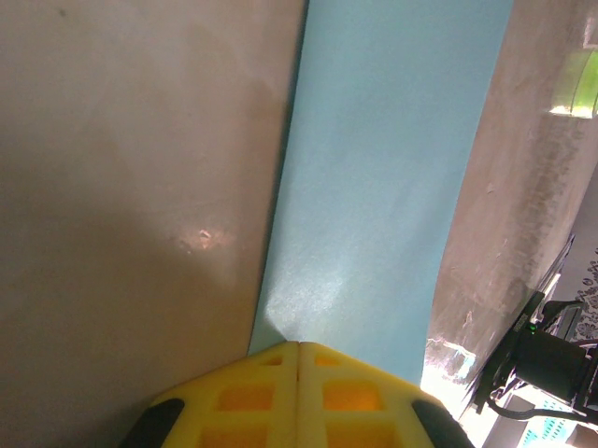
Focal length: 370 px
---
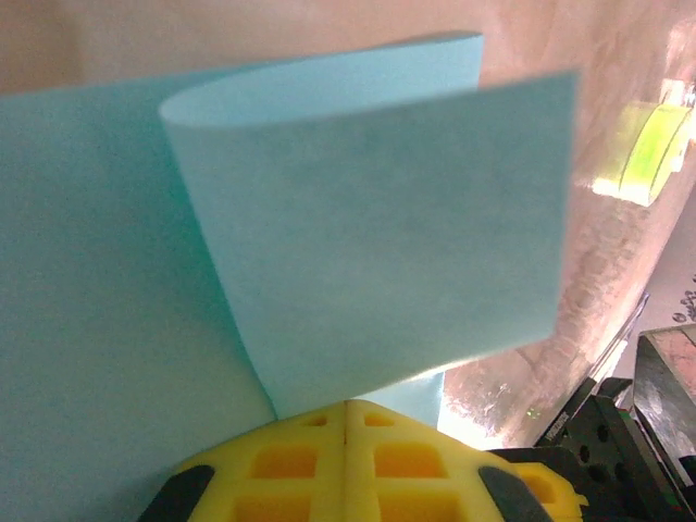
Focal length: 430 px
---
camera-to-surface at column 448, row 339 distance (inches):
3.5
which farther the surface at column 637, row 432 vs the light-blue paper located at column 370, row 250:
surface at column 637, row 432
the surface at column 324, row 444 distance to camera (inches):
2.8
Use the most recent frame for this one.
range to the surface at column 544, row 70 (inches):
4.0
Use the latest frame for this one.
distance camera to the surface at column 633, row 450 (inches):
6.3
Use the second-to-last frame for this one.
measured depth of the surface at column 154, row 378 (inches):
2.5
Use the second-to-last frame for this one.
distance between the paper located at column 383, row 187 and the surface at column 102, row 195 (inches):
2.8
